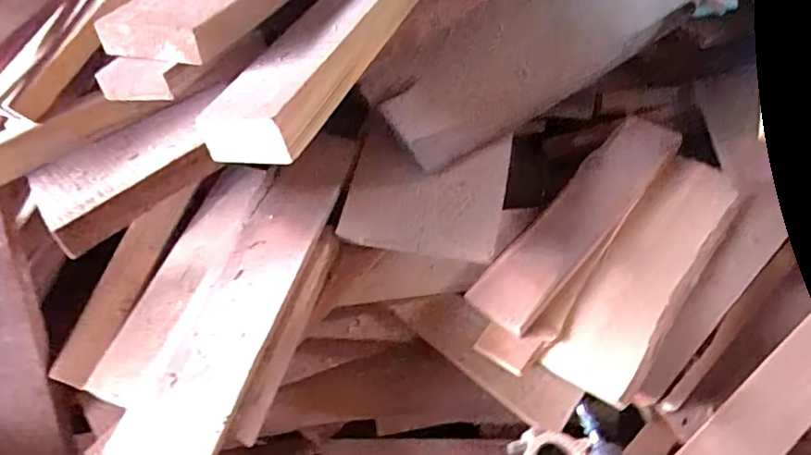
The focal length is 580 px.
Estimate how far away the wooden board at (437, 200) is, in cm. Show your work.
Edges: (341, 210), (511, 240)
True span ≈ 31.4 cm
Span in pixels = √((511 - 341)² + (240 - 210)²) = 173 px
Depth = focal length × true span / span in pixels = 580 × 31.4 / 173 = 105.3 cm
